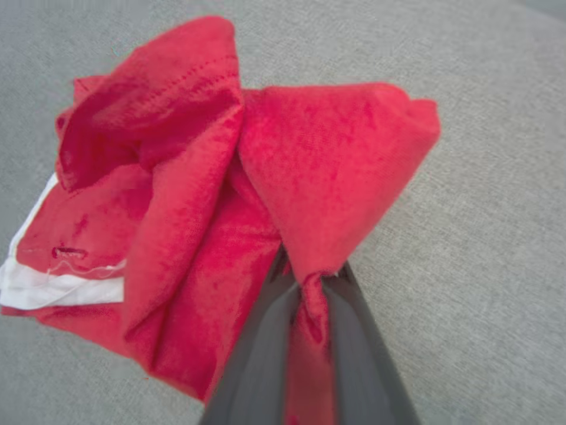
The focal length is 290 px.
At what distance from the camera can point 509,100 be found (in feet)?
0.582

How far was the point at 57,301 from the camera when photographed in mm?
159

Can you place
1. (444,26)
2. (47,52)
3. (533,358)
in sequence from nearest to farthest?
(533,358), (444,26), (47,52)

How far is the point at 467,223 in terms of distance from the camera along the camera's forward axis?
0.156 metres

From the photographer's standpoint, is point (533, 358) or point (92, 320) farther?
point (92, 320)

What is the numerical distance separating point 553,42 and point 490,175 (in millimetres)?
133

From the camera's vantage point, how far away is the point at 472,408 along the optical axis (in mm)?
132

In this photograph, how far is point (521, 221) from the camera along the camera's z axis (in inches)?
6.00

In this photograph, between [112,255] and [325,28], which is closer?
[112,255]

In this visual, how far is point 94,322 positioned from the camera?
0.522ft

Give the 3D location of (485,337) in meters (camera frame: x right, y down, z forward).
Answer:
(0.102, 0.063, 0.139)

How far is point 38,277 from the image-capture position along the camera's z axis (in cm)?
16.1

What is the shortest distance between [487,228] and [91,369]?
24.4cm

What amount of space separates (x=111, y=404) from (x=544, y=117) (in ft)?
1.037

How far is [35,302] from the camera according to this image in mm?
159

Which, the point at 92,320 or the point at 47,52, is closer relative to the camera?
the point at 92,320

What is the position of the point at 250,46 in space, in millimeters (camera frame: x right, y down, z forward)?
(-24, -124, 215)

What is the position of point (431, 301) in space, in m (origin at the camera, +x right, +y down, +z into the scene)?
(0.078, 0.047, 0.148)

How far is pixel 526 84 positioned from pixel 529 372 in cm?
17.7

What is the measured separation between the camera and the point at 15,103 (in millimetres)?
243

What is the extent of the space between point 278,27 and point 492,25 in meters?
0.162

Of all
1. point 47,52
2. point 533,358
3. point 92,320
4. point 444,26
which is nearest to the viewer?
point 533,358

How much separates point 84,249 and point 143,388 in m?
0.084
